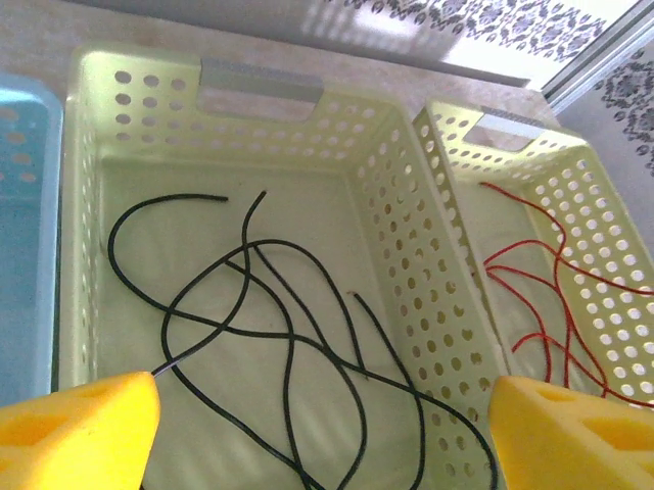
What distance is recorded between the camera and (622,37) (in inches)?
21.25

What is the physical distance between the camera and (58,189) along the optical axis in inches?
6.60

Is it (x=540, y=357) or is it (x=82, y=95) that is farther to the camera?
(x=540, y=357)

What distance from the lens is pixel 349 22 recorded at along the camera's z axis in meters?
0.434

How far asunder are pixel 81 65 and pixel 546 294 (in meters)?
0.412

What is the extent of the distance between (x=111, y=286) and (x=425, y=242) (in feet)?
0.645

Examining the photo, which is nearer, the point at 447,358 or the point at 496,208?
the point at 447,358

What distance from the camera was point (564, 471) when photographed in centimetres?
6.8

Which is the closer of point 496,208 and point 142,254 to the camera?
point 142,254

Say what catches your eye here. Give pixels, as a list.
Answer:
- red strands (531, 296)

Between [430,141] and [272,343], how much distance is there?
0.611 ft

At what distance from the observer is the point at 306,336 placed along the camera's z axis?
0.270 m

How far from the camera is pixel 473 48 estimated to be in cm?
51.7

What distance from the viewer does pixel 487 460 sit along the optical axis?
0.225 meters

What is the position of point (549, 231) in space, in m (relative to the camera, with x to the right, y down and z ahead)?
(0.240, -0.018, 0.419)

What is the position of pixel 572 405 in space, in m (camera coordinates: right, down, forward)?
(0.047, 0.030, 0.075)

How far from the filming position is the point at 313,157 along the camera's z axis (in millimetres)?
322

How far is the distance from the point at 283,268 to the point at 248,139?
96mm
